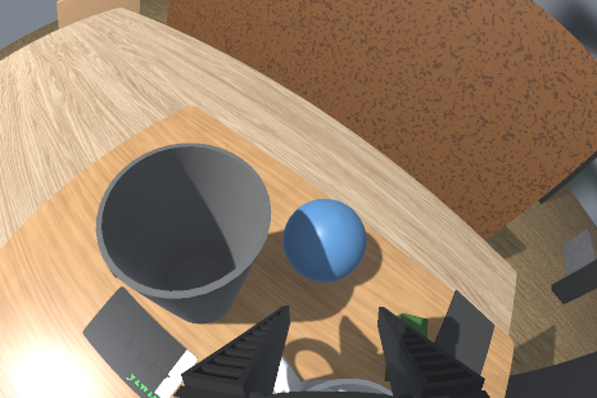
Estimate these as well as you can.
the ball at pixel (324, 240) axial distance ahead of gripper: 0.052 meters
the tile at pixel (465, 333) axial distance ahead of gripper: 0.110 meters
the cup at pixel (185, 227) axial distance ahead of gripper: 0.041 meters
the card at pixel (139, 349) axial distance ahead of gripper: 0.005 meters
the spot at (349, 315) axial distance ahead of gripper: 0.085 meters
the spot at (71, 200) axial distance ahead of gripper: 0.047 meters
